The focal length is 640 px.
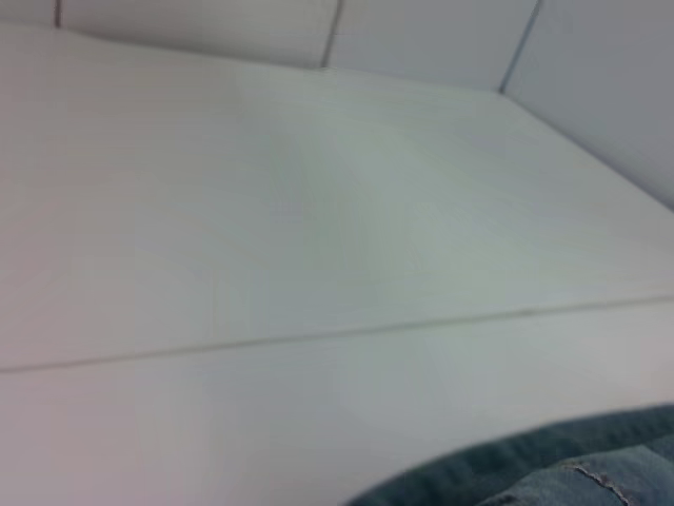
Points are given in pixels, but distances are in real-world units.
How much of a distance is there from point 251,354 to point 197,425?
0.247 feet

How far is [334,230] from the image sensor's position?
632 millimetres

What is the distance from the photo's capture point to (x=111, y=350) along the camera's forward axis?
0.42 m

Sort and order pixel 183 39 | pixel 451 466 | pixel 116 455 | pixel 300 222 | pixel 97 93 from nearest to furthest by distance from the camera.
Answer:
pixel 116 455
pixel 451 466
pixel 300 222
pixel 97 93
pixel 183 39

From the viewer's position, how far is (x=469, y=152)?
0.94 meters

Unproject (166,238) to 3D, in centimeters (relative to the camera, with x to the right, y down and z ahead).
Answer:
(-13.6, -1.5, 53.8)

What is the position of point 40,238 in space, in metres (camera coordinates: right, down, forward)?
(-0.219, -0.013, 0.490)

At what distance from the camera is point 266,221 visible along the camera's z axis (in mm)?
608

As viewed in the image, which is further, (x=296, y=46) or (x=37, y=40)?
(x=296, y=46)

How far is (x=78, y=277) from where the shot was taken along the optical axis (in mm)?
466

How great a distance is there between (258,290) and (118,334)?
0.12 metres

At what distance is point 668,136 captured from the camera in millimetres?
1013

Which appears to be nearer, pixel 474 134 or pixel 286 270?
pixel 286 270

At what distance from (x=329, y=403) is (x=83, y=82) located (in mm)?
515

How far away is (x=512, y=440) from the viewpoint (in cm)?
44.9

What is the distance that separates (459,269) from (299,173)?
0.683 ft

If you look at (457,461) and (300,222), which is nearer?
(457,461)

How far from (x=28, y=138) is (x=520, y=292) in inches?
19.46

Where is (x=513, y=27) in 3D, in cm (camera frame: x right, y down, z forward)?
(33.4, -41.6, 117.9)

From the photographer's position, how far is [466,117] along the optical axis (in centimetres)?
107.6

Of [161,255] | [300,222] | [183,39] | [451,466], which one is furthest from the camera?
[183,39]

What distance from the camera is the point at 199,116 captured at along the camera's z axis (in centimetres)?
76.2

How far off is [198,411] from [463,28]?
3.085ft
